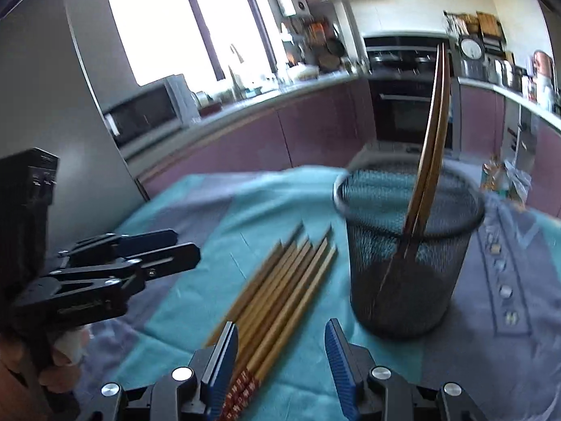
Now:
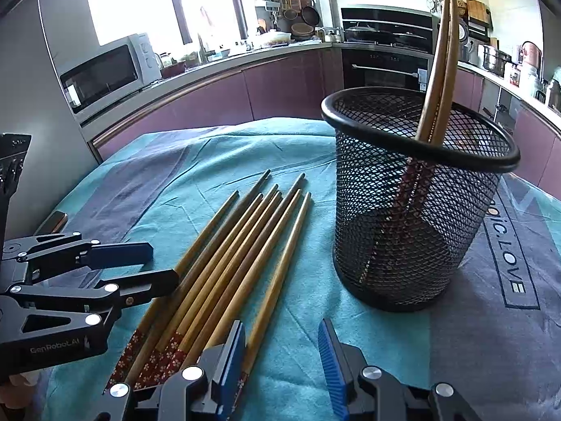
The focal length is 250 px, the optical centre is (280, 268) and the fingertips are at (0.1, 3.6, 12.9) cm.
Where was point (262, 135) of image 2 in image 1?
[296, 186]
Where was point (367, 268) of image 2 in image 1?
[374, 305]
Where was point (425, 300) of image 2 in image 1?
[421, 330]
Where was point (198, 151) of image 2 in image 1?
[241, 202]
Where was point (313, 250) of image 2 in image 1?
[335, 292]
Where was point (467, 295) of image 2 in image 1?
[460, 327]
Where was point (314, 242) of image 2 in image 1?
[335, 286]
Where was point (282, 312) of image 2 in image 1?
[307, 339]
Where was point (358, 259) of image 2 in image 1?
[364, 301]
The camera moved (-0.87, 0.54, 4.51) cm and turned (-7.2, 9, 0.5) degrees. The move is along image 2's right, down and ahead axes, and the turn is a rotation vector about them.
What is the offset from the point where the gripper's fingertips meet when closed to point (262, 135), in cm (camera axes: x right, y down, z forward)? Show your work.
In image 1: (296, 186)
Lens distortion: too large to triangulate
Depth by eye ≈ 26.2 cm
Right of the camera ≈ -2.1 cm
Down from the camera ≈ -15.5 cm
Offset = (right, down, depth) - fingertips = (-2.1, -15.5, 26.2) - (0.1, 3.6, 12.9) = (-2.2, -19.1, 13.3) cm
Between the fingers? no
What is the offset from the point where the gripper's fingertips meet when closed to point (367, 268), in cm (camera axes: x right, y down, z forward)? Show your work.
In image 1: (374, 305)
Lens distortion: small
With the camera's turn undone = (374, 305) rotated by (7.2, -9, -0.5) degrees = (331, 272)
Shift in x = 331 - 367 = -36 px
Pixels from centre = 331 - 280 = 51 px
Depth = (focal length × move right - pixels from centre × move ahead) / shift = (250 × (-0.87) - 51 × 4.51) / (-36) = (-217.5 - 230.01) / (-36) = -447.51 / (-36) = 12.4 cm
Right of the camera ≈ 4.5 cm
Down from the camera ≈ 0.0 cm
Offset = (right, down, depth) - fingertips = (4.5, 0.0, 12.4) - (0.1, 3.6, 12.9) = (4.4, -3.6, -0.5) cm
Between the fingers? no
